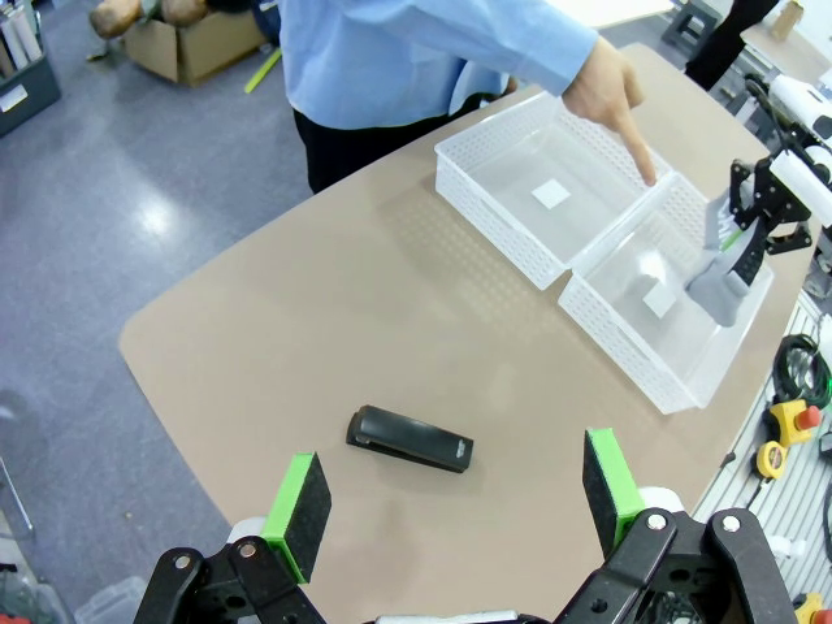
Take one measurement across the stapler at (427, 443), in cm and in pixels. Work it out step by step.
Actual span ≈ 11.6 cm
Edge pixels: (350, 422), (471, 456)
Span in pixels = √((471 − 350)² + (456 − 422)²) = 126 px
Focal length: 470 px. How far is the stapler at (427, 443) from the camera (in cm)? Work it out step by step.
Depth = focal length × actual span / span in pixels = 470 × 11.6 / 126 = 43.3 cm
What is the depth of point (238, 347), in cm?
47.5
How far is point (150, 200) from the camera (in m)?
1.59
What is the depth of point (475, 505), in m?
0.44
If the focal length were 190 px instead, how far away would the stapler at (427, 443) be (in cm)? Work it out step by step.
Depth = focal length × actual span / span in pixels = 190 × 11.6 / 126 = 17.5 cm
